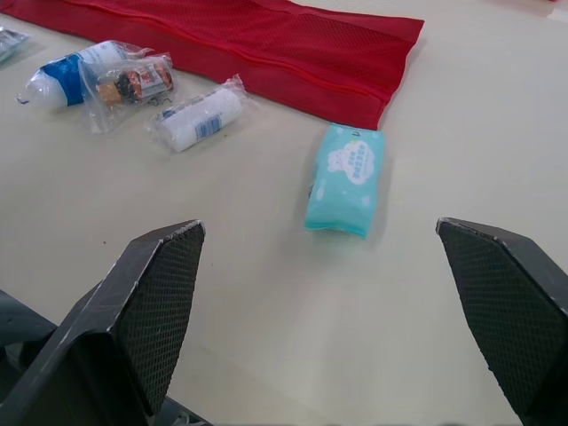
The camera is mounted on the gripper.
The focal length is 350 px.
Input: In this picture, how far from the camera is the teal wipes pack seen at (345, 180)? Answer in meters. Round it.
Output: 0.23 m.
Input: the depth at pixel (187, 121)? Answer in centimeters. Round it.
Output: 27 cm.
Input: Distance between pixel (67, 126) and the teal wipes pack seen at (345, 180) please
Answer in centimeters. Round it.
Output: 23 cm.
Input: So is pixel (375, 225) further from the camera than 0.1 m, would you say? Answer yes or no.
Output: Yes.
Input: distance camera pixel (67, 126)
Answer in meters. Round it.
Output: 0.28 m.
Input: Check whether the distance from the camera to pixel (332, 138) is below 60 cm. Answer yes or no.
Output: Yes.
